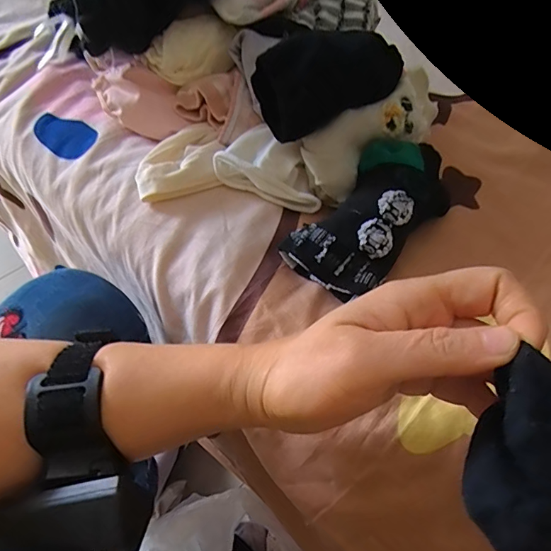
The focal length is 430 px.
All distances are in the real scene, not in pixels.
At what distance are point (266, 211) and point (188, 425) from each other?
0.171 metres

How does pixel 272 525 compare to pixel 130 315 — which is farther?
pixel 272 525

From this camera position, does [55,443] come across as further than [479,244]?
No

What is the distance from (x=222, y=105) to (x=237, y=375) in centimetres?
23.8

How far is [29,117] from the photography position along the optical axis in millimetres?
383

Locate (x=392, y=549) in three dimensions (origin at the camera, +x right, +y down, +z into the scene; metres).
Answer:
(0.069, 0.160, 0.251)

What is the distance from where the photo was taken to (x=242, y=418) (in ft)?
0.683

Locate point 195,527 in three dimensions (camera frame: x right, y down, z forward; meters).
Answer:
(-0.082, 0.261, 0.445)

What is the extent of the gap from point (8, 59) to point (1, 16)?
95 mm

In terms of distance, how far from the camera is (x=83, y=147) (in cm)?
36.6

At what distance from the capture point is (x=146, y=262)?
321mm

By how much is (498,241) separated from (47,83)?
1.363 feet

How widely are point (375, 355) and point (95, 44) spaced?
31.4 cm

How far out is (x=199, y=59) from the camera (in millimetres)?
344

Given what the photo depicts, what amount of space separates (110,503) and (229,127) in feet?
0.874

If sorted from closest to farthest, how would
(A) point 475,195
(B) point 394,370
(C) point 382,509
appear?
(B) point 394,370 < (C) point 382,509 < (A) point 475,195

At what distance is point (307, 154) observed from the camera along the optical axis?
1.027 ft

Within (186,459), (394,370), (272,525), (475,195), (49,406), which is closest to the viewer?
(394,370)

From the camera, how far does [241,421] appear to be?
0.209 m

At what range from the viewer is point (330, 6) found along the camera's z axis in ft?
1.122

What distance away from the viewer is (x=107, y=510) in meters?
0.196

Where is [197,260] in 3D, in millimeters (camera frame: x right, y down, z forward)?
(-56, -10, 309)

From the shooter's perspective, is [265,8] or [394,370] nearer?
[394,370]
